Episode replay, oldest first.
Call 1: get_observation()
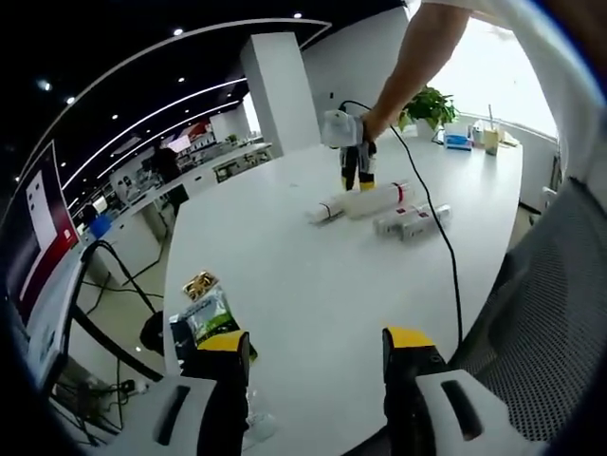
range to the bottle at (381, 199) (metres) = 0.378
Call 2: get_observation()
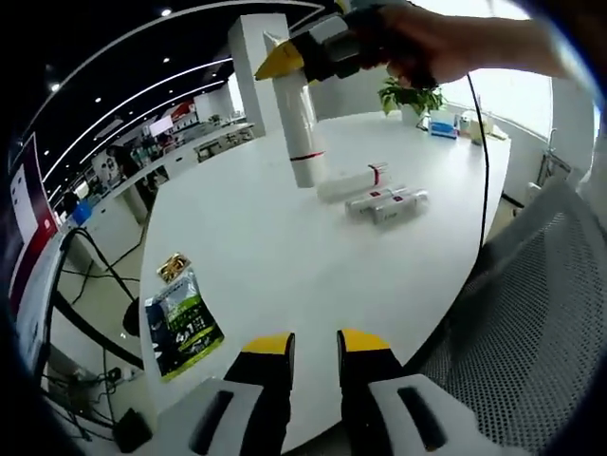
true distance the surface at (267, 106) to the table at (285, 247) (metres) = 2.716
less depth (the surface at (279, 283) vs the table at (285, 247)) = surface at (279, 283)
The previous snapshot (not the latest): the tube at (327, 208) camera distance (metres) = 0.399
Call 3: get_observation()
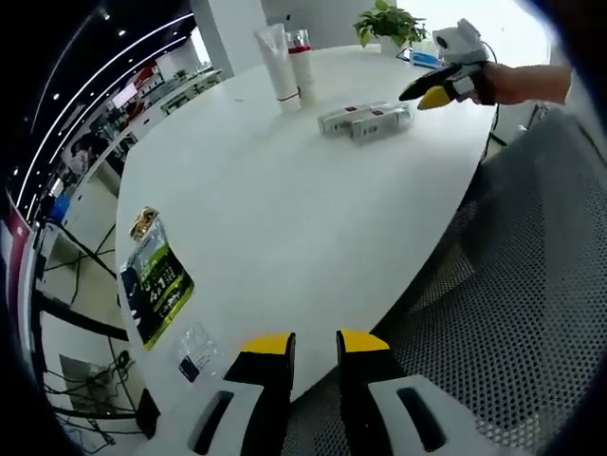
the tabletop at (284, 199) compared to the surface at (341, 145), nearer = tabletop at (284, 199)
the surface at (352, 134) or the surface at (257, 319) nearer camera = surface at (257, 319)
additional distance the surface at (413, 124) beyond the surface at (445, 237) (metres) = 0.095
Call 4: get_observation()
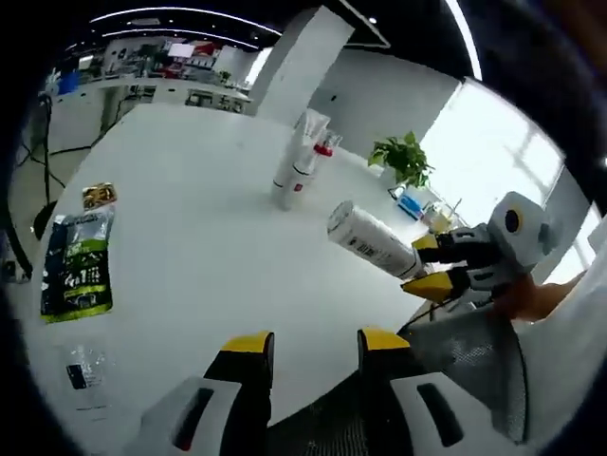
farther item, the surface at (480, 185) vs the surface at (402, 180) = surface at (480, 185)
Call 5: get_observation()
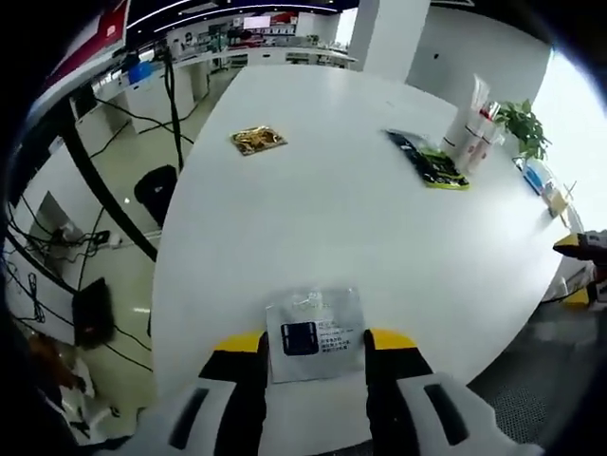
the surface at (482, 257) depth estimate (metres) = 0.170
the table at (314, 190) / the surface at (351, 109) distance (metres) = 0.264
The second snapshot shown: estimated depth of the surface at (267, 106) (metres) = 2.230
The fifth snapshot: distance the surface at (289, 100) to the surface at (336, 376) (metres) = 0.413
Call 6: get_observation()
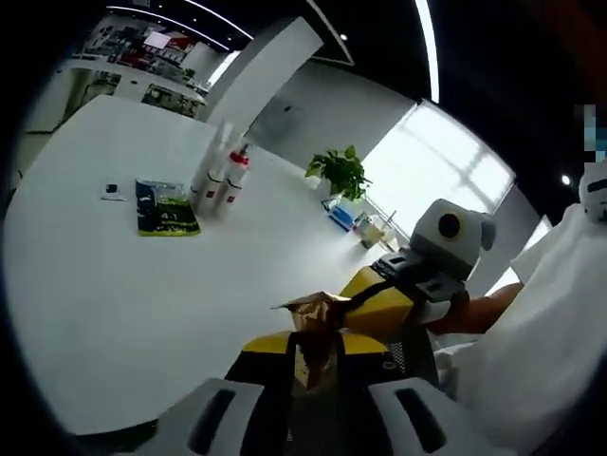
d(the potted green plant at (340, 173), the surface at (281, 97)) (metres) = 2.799
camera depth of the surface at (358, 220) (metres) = 1.156
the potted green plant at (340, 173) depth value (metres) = 1.132
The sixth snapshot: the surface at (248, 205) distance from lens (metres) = 0.506
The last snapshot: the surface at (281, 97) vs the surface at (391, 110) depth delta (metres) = 0.622
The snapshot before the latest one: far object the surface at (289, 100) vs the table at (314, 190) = surface at (289, 100)
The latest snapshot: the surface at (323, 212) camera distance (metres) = 1.008
